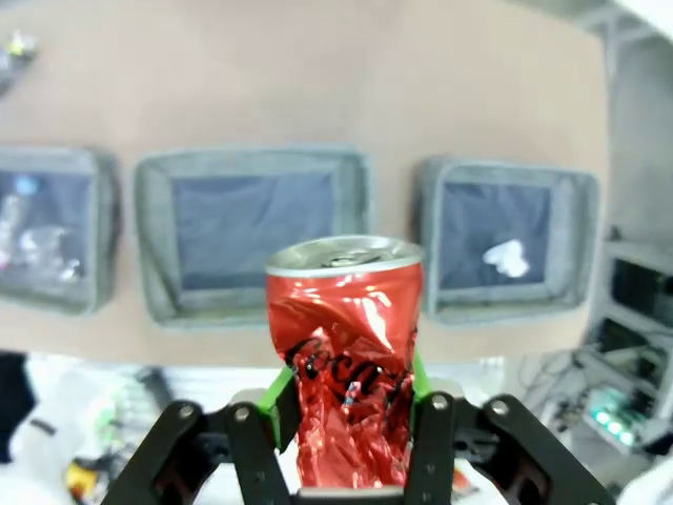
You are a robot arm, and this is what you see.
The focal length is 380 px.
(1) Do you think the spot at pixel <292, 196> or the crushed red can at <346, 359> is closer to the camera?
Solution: the crushed red can at <346, 359>
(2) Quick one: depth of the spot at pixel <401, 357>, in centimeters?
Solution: 12.0cm
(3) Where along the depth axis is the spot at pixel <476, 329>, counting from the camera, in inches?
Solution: 23.6in
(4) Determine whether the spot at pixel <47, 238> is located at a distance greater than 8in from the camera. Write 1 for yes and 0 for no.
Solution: 1
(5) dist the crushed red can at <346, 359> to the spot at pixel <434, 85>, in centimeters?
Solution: 49.7cm
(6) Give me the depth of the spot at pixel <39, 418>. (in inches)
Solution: 19.9in
